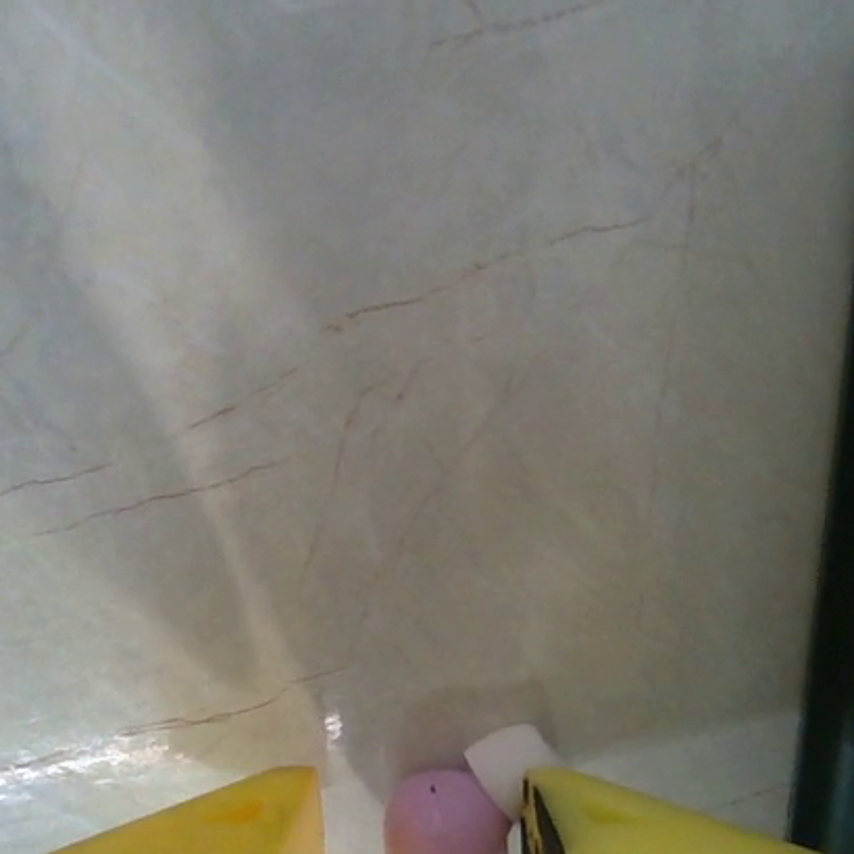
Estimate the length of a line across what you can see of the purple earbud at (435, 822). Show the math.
Actual span ≈ 1.5 cm
Opposite edges: (386, 806), (507, 846)
Span in the image = sqrt((507 - 386)^2 + (846 - 806)^2) = 127 px
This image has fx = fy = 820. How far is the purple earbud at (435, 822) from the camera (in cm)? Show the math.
Depth = focal length * actual span / span in the image = 820 * 1.5 / 127 = 9.7 cm
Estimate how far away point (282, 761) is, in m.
0.097
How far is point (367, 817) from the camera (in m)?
0.101
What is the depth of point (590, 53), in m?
0.069
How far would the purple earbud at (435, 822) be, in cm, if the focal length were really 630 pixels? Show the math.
Depth = focal length * actual span / span in the image = 630 * 1.5 / 127 = 7.4 cm
